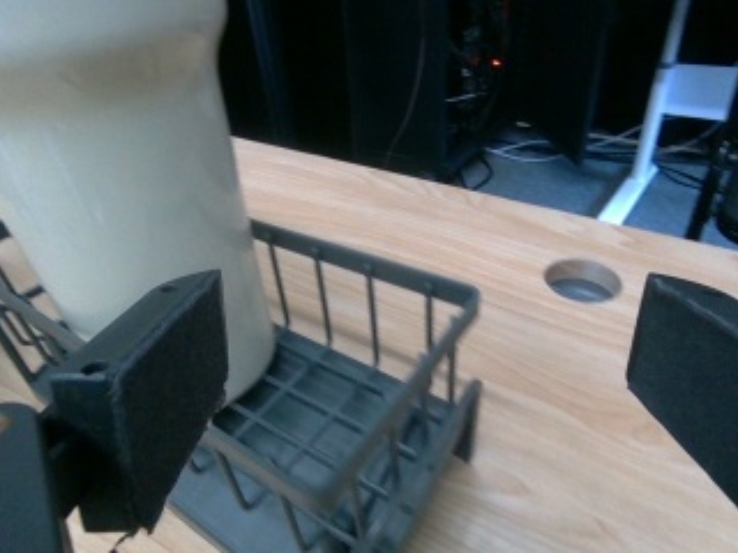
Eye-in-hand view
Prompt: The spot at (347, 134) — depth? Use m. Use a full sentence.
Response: The image puts the spot at (347, 134) at a depth of 1.63 m.

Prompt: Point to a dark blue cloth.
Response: I'd need a view that shows the dark blue cloth, and this one doesn't.

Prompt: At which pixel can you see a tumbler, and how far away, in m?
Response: (98, 148), 0.15 m

